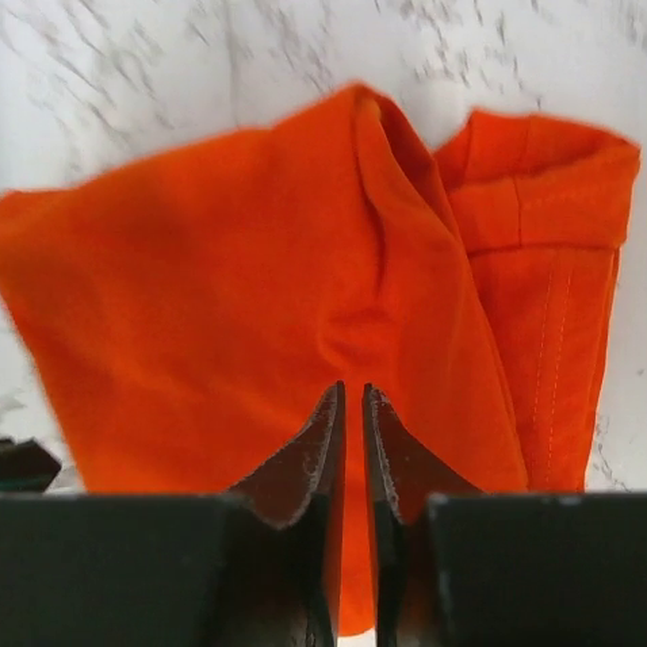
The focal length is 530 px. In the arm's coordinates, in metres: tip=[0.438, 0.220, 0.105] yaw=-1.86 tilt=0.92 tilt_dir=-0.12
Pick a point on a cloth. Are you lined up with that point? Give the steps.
Cloth: at (191, 291)
Spot straight below the gripper: (395, 381)
Offset right in the image ≈ -0.073 m
Offset up in the image ≈ 0.037 m
Image right, in the arm's axes = (cos(yaw), sin(yaw)) = (cos(-1.86), sin(-1.86)) = (-0.285, -0.958)
Image up, in the arm's axes = (-sin(yaw), cos(yaw)) = (0.958, -0.285)
Move = offset right × image right + offset up × image up = -0.073 × (-0.285, -0.958) + 0.037 × (0.958, -0.285) = (0.056, 0.059) m
Goal = tip + move = (0.438, 0.220) + (0.056, 0.059) = (0.494, 0.279) m
Length of the move = √(0.056² + 0.059²) = 0.081 m
Lined up (within 0.02 m)? 0.081 ≥ 0.02, so no
